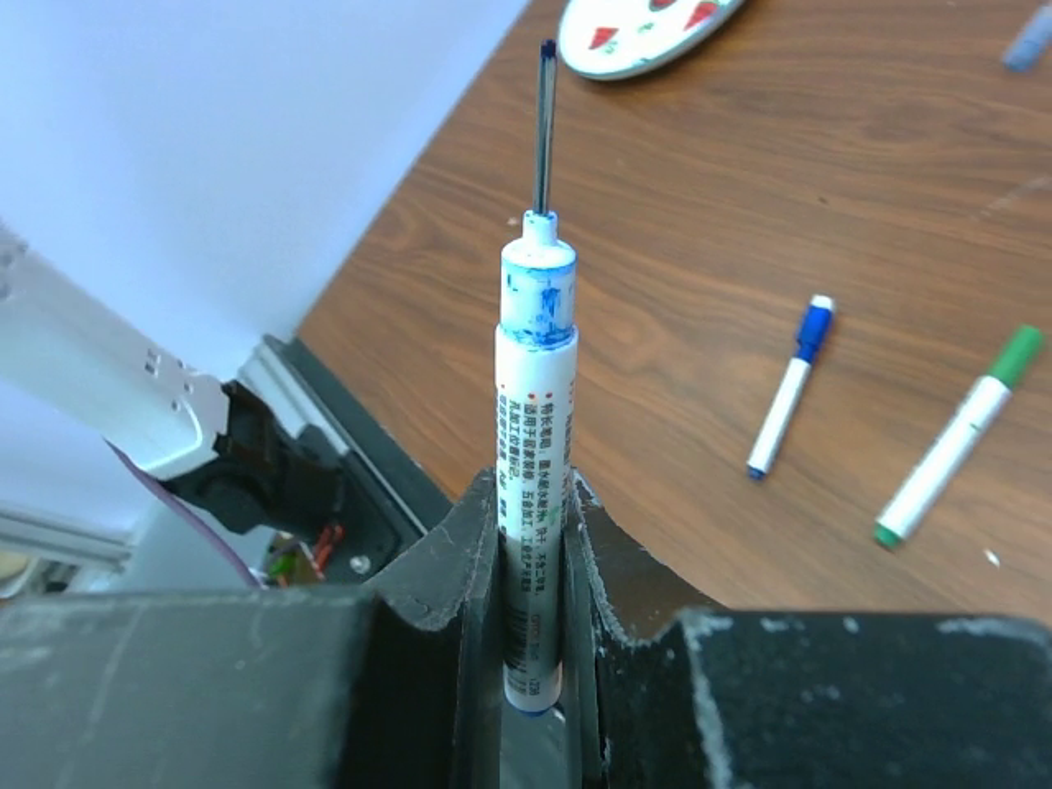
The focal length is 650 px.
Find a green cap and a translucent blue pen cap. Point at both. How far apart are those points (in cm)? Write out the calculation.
Green cap: pixel (1010, 365), depth ≈ 29.8 cm
Translucent blue pen cap: pixel (816, 321), depth ≈ 35.8 cm
Difference in the image plane ≈ 7.2 cm
Depth difference = 35.8 - 29.8 = 6.0 cm
Distance = √(difference in the image plane² + depth difference²) = √(7.2² + 6.0²) = 9.4 cm
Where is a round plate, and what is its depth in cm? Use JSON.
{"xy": [612, 40], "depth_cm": 59.1}
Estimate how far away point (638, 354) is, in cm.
43.9
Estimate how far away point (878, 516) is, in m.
0.313
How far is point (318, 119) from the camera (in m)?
0.678
